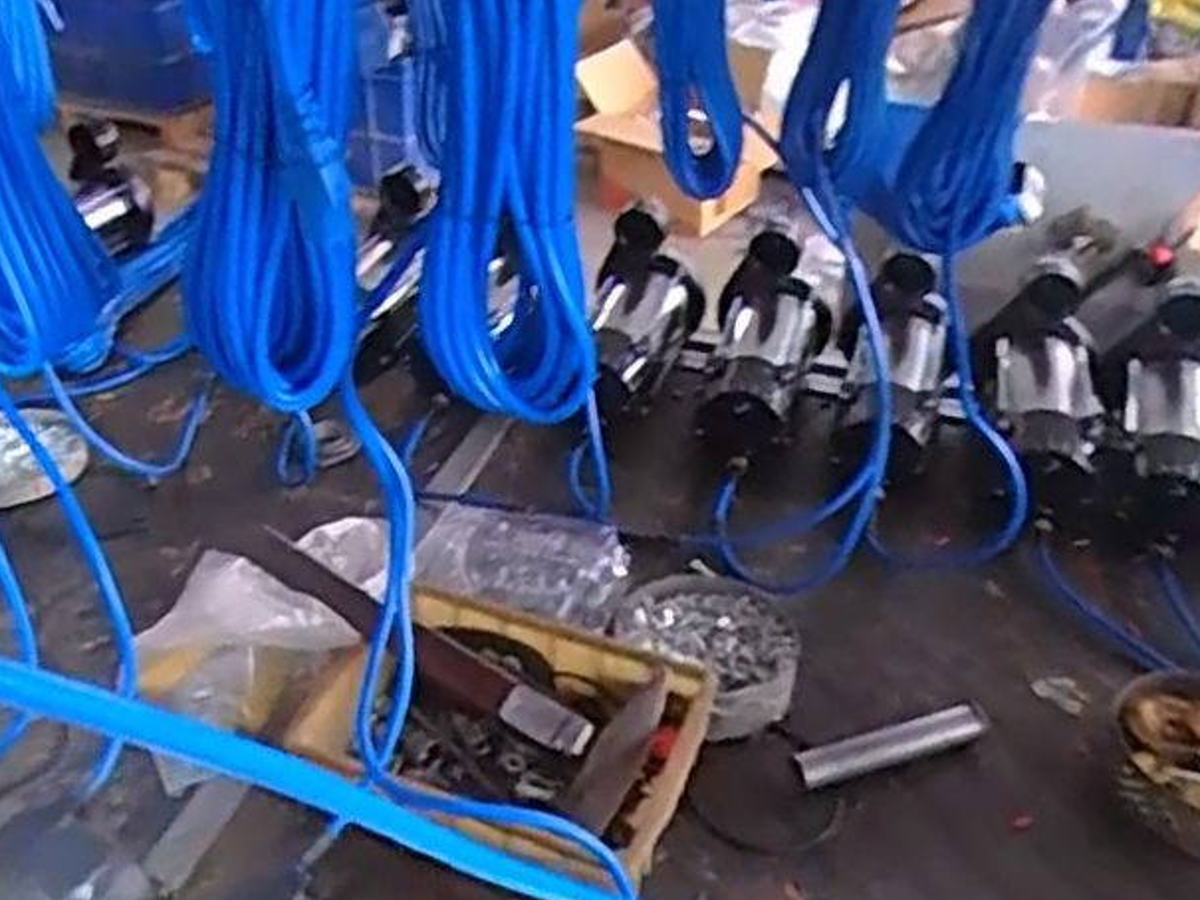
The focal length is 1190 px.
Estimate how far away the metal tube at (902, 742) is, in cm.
84.2
